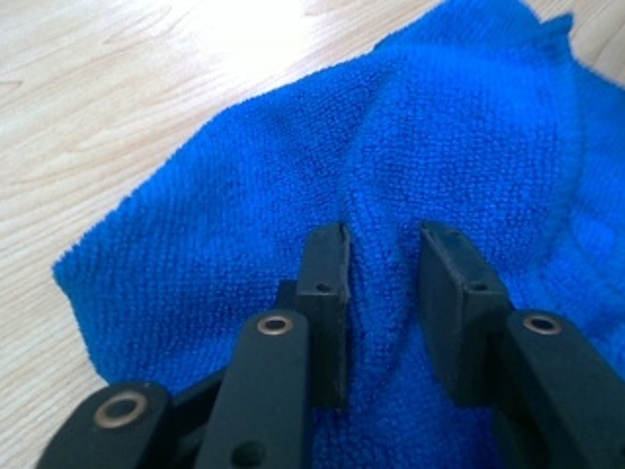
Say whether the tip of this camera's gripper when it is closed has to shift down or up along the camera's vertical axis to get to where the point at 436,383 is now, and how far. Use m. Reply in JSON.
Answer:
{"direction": "down", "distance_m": 0.023}

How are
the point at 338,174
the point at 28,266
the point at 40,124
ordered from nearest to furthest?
the point at 338,174 → the point at 28,266 → the point at 40,124

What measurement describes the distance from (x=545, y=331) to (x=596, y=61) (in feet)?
0.539

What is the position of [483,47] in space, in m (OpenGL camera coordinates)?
(0.053, 0.058, -0.128)

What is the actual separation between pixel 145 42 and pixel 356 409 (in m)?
0.183

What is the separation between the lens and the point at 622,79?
0.168 meters

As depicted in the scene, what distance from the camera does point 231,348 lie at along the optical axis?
97 millimetres

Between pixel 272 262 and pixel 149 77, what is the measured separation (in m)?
0.123

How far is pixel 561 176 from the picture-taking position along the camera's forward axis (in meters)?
0.101

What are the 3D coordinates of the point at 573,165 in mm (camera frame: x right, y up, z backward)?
(67, 18, -104)

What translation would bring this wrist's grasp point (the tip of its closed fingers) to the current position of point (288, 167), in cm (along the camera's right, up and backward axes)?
(-2.3, 2.6, -0.4)

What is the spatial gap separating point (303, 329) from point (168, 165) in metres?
0.064

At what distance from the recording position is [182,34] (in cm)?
19.5

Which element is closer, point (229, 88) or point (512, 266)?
point (512, 266)

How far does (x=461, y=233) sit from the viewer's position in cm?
9.2

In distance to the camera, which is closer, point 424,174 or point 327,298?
point 327,298

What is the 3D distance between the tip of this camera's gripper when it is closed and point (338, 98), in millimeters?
46

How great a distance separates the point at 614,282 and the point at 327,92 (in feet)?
0.298

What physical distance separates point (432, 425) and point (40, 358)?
110mm

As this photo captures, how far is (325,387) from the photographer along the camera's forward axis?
0.077 meters

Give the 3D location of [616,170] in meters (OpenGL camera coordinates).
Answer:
(0.100, 0.021, -0.132)

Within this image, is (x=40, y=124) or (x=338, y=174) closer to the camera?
(x=338, y=174)

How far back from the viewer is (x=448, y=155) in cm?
10.2

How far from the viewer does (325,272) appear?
0.081 meters

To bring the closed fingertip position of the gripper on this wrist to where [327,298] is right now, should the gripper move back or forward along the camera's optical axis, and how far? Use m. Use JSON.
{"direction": "back", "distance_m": 0.038}

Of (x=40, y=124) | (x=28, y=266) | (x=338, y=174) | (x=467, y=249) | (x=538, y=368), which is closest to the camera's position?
(x=538, y=368)

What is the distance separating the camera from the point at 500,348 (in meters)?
0.070
